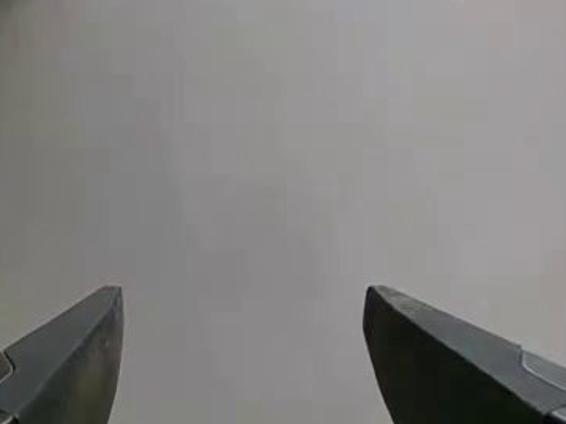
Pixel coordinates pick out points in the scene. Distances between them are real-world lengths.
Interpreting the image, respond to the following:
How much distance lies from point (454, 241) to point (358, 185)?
79mm

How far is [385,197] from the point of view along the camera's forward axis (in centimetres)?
30.3

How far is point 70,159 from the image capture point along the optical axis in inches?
8.67

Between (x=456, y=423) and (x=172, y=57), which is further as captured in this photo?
(x=172, y=57)

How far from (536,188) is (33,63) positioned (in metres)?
0.315

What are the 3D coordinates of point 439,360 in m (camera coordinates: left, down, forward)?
(-0.024, 0.023, 0.082)

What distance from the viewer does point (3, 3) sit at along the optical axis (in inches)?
8.15

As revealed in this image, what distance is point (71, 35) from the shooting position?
0.722ft

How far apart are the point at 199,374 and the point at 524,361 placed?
0.674ft

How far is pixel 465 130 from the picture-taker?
32.9 cm

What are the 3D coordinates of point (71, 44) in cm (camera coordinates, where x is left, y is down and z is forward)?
(9.5, -7.5, 22.0)

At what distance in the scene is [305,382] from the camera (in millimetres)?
285

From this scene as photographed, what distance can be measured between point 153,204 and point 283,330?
0.325 ft

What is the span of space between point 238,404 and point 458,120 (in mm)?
211

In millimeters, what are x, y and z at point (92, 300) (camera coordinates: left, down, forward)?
(36, 17, 92)

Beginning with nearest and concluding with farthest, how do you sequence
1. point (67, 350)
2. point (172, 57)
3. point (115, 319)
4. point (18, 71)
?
point (67, 350)
point (115, 319)
point (18, 71)
point (172, 57)

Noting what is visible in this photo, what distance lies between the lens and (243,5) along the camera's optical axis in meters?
0.259

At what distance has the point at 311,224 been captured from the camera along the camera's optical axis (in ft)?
0.924

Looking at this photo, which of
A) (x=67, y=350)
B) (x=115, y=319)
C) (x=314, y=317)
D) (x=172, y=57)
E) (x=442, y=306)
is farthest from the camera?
(x=442, y=306)

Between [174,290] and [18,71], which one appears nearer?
[18,71]

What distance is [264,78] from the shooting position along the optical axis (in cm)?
26.5

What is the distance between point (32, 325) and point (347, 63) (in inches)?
8.27

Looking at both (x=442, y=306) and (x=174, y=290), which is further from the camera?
(x=442, y=306)
